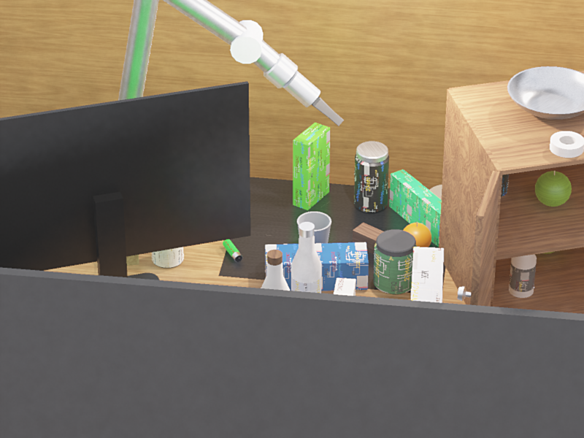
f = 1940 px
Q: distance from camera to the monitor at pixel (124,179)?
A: around 3.79m
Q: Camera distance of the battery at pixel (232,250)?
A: around 4.10m
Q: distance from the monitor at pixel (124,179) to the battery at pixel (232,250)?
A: around 0.39m
